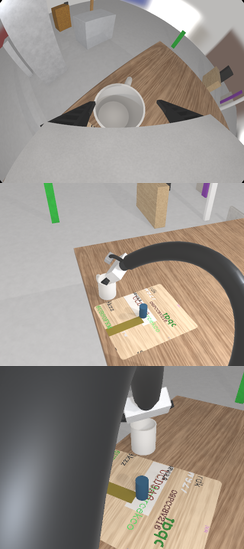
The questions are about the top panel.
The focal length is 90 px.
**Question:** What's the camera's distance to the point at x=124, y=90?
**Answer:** The point at x=124, y=90 sits 155 millimeters from the camera.

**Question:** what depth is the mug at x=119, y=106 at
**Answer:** Looking through the camera, the mug at x=119, y=106 is about 210 millimeters away.

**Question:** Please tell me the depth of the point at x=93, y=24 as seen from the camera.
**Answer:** The point at x=93, y=24 is at a depth of 1052 millimeters.

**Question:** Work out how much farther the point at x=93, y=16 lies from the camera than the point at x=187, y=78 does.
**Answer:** Depth-wise, the point at x=93, y=16 exceeds the point at x=187, y=78 by 720 millimeters.

